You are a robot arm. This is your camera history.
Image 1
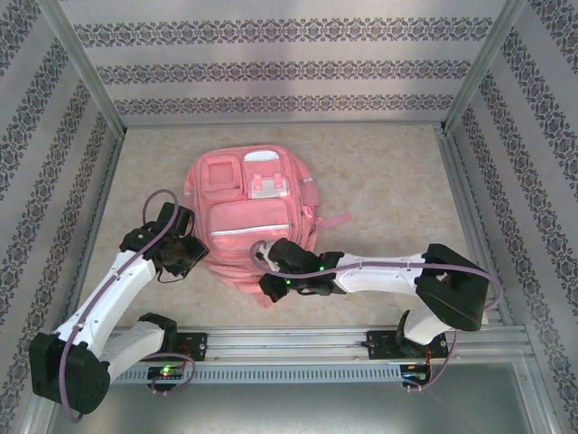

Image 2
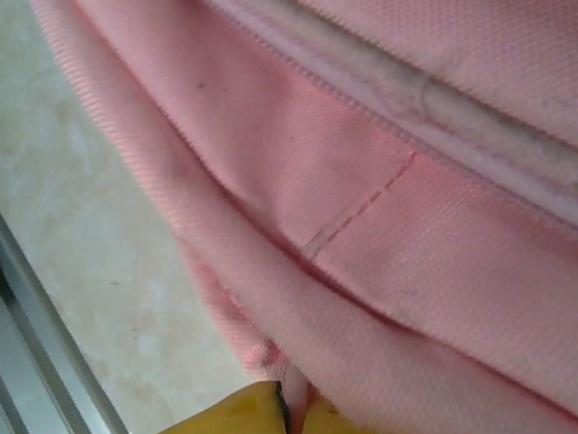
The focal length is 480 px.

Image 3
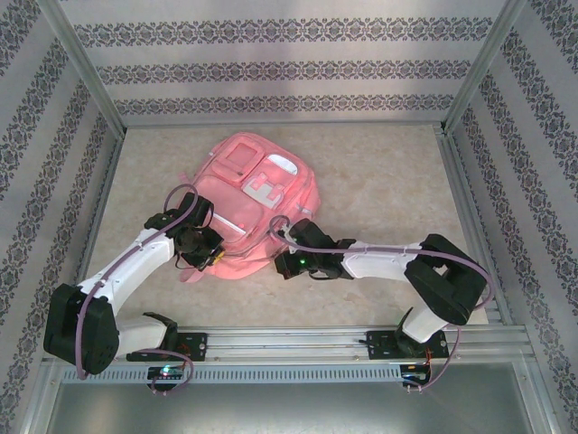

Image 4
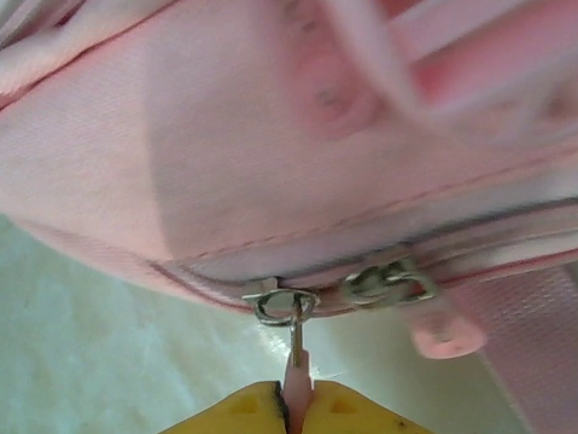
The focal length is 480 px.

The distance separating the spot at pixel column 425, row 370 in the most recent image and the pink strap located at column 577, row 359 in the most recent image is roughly 3.3 cm.
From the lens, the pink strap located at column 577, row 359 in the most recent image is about 10.0 cm away.
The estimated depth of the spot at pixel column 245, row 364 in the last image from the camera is 14.2 cm.
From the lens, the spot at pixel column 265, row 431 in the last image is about 7.1 cm away.
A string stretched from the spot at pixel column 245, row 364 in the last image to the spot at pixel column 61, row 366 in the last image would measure 9.0 cm.
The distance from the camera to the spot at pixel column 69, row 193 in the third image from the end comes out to 21.2 cm.
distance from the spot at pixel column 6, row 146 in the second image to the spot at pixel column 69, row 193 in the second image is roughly 5.4 cm
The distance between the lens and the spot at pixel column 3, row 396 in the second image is 21.5 cm.
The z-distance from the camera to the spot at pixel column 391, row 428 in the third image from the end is 6.4 cm.
